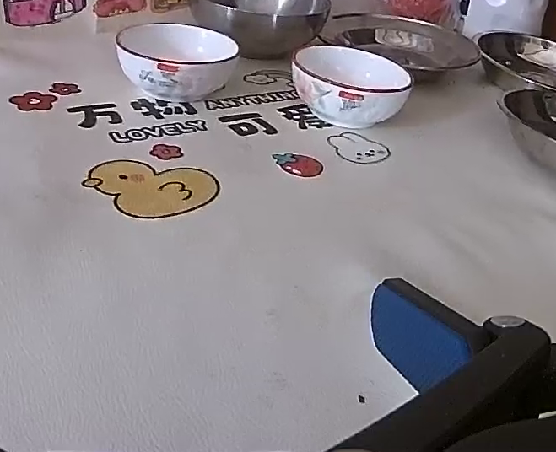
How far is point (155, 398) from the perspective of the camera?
22.1 cm

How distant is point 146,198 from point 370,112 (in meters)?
0.174

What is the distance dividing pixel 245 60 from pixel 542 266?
309 millimetres

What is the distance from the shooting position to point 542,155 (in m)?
0.417

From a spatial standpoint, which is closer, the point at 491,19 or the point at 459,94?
the point at 459,94

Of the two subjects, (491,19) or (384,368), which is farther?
(491,19)

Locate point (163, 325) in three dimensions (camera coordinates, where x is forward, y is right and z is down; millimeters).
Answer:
(252, -45, 41)

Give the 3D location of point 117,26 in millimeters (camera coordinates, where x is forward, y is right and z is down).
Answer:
(539, -143, -180)

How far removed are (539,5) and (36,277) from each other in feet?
2.040

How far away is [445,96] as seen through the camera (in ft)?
1.724

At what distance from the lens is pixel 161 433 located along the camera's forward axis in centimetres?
20.8

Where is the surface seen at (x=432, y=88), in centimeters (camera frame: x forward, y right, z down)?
(53.7, 13.8, -11.6)

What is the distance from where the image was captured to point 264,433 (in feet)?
0.710

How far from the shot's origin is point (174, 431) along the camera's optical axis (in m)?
0.210

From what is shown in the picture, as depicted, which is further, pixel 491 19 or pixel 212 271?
pixel 491 19

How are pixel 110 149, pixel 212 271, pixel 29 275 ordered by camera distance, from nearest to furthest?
1. pixel 29 275
2. pixel 212 271
3. pixel 110 149

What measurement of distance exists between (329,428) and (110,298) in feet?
0.346

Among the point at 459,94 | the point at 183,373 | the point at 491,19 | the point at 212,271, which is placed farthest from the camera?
the point at 491,19

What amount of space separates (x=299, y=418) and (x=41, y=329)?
0.343 feet

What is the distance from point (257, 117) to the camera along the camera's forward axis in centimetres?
43.0

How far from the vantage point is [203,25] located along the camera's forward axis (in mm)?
507

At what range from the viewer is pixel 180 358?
239 mm

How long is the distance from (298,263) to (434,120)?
23.1cm
